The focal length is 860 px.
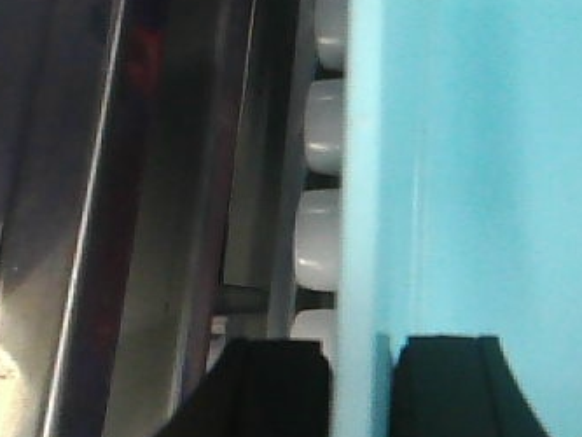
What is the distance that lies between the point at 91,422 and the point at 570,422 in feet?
0.412

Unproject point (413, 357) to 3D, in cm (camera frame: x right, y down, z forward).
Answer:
(1.4, 1.6, 10.1)

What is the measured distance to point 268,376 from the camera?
0.097 meters

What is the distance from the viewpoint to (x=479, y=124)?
20.1cm

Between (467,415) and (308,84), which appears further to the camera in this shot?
(308,84)

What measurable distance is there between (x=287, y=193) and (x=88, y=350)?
7.8cm

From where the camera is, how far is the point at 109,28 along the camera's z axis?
26.3 centimetres

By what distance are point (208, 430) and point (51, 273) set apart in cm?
16.4

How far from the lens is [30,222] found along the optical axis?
0.250 metres

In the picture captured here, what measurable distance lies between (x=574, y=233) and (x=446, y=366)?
0.105 metres

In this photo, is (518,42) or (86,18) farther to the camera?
(86,18)

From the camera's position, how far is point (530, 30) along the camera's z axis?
19.9 centimetres

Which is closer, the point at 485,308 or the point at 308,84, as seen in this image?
the point at 485,308

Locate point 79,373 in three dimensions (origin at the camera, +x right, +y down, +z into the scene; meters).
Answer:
(-0.056, 0.041, 0.241)

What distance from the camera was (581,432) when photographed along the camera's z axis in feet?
0.620

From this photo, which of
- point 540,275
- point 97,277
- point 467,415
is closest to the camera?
point 467,415

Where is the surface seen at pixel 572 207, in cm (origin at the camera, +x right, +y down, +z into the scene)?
(6.4, -0.2, 19.3)

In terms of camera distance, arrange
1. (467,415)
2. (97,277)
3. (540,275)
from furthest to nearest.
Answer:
(97,277) > (540,275) > (467,415)

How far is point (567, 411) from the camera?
0.624 ft

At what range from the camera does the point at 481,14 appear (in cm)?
20.4

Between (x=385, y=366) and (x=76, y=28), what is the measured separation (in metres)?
0.200

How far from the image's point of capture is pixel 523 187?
19.6 cm
